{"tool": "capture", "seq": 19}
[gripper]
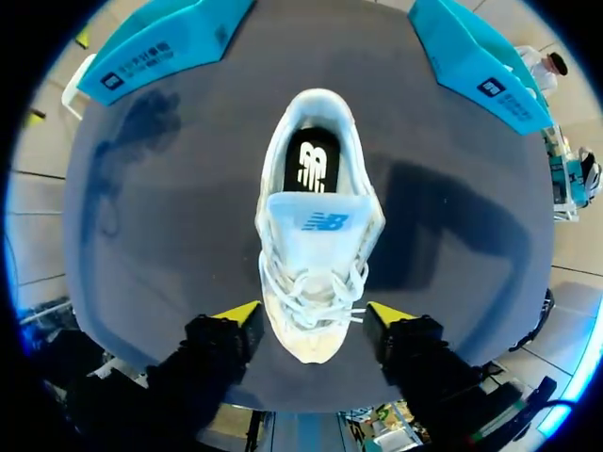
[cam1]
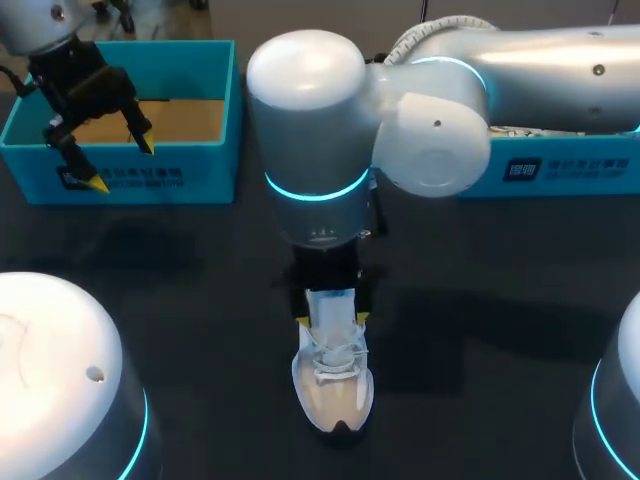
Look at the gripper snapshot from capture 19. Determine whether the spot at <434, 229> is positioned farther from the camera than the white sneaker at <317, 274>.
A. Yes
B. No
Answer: A
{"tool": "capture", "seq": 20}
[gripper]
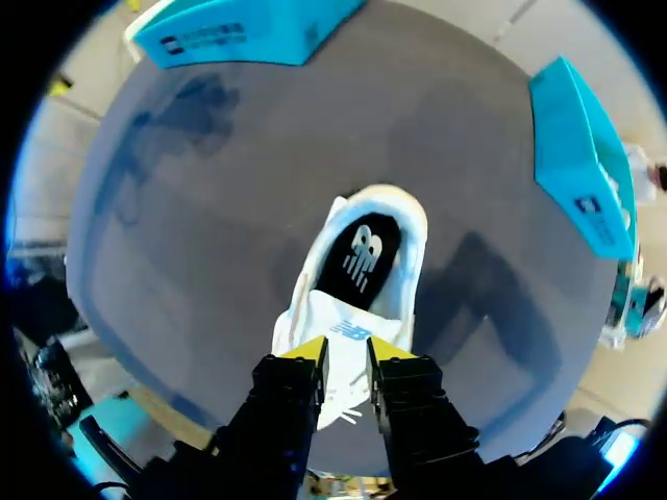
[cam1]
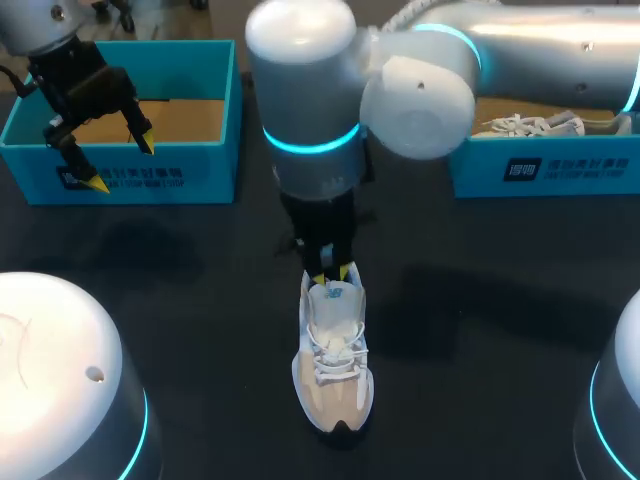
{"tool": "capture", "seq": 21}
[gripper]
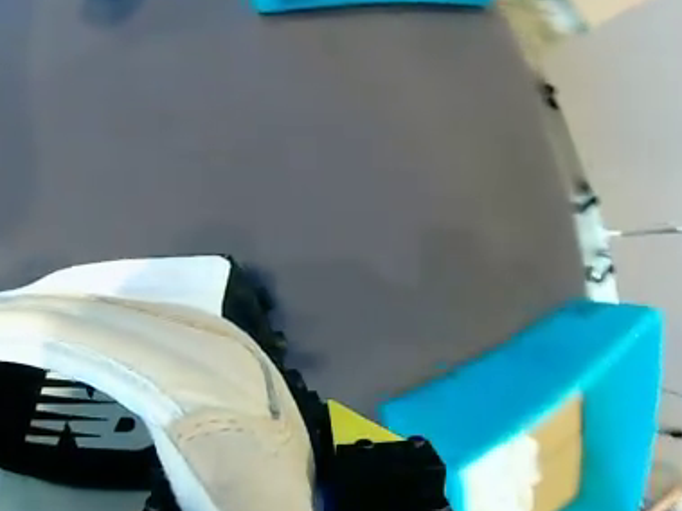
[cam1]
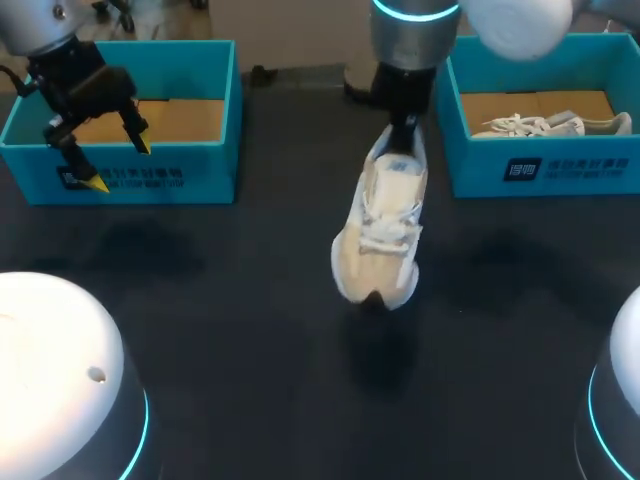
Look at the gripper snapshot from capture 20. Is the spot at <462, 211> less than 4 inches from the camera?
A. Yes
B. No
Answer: B
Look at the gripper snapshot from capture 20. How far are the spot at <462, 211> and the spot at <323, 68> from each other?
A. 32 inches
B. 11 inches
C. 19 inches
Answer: B
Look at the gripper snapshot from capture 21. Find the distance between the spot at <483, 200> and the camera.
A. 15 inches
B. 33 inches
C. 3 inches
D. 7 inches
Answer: A
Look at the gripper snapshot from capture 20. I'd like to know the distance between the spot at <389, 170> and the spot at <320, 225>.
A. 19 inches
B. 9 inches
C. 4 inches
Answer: C
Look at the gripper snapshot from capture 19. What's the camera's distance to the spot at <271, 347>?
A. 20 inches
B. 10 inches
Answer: B
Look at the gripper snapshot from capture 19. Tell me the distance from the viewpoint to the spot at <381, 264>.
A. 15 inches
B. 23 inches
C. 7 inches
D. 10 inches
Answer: D
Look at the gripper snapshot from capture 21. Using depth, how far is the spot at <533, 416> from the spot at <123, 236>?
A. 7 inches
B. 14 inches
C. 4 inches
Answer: B
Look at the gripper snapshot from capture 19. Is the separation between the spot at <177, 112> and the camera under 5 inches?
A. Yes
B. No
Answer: B
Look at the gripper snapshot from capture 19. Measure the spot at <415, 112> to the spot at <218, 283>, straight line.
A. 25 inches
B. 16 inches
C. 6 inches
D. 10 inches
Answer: B
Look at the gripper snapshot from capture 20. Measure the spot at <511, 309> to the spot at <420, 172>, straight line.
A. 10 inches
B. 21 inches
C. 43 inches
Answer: A
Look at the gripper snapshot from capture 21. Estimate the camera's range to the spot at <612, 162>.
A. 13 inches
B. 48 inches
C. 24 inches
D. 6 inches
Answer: B
